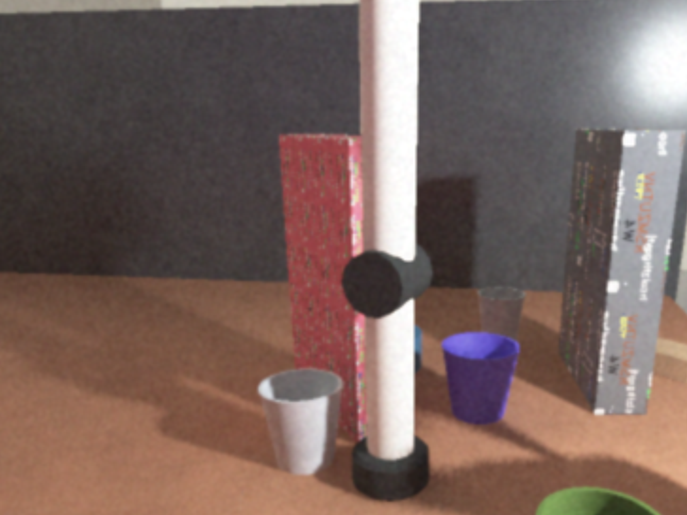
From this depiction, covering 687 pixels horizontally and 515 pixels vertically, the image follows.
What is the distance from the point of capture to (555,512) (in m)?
0.322

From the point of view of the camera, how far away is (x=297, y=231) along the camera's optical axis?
683mm

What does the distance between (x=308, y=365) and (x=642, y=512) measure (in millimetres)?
450

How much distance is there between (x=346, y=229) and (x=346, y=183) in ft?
0.134

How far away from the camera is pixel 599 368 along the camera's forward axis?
2.031 ft

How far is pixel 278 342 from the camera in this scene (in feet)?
2.963

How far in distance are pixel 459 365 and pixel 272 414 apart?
0.199 m

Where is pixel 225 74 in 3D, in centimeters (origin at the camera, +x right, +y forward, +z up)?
(-21.3, 119.4, 33.1)

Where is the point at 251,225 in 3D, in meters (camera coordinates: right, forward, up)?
(-0.179, 1.245, 0.059)

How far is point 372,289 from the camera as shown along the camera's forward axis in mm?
464

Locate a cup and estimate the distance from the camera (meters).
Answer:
[302,421], 0.527 meters

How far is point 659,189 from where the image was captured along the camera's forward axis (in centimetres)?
57.3

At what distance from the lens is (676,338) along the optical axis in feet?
2.789

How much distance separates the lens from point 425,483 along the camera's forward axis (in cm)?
50.7
